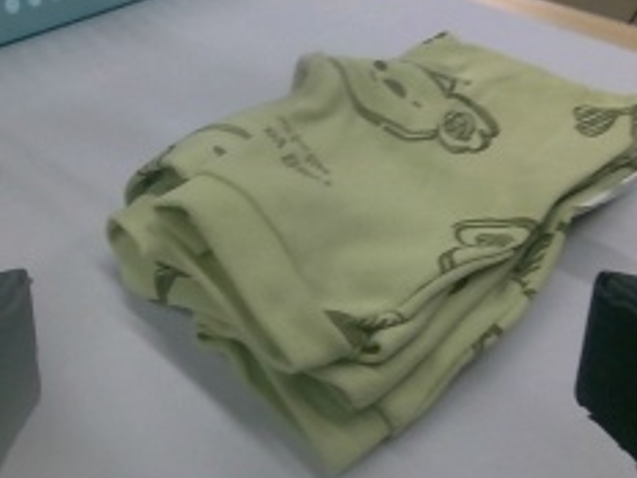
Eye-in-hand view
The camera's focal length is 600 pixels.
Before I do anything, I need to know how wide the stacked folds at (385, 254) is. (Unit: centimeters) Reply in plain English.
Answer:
Probably around 11.9 cm.
